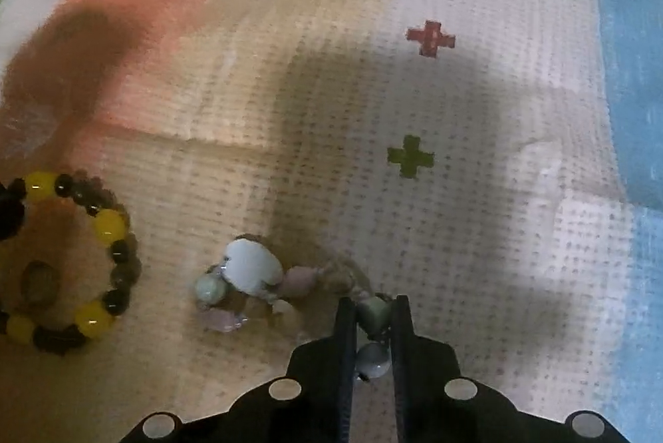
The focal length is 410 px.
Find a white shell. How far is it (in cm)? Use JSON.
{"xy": [253, 270], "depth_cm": 12.6}
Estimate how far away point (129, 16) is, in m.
0.165
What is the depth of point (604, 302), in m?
0.125
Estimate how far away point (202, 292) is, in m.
0.126
